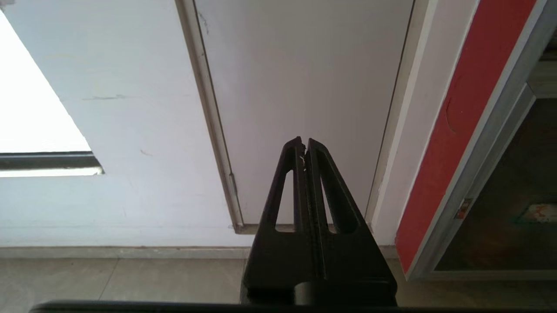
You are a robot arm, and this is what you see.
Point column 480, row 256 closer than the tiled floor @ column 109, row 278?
Yes.
